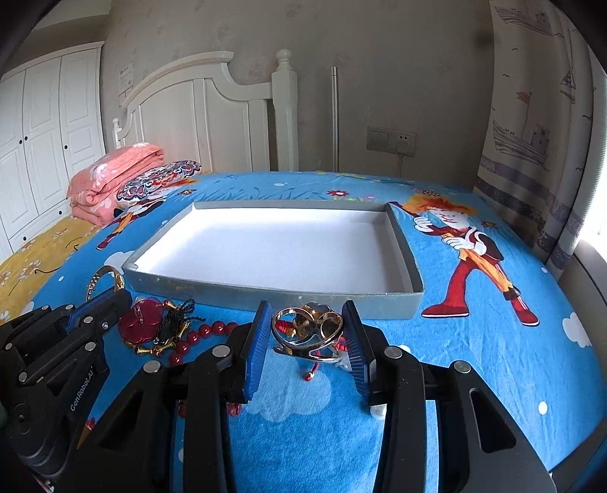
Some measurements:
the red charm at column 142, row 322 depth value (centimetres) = 15.6
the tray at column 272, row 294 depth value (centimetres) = 17.4
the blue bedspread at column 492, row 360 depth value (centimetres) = 12.9
